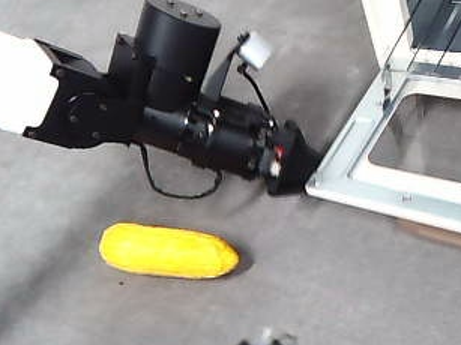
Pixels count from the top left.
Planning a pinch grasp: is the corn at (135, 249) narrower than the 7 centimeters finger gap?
Yep
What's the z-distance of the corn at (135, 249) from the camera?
Maybe 571 millimeters.
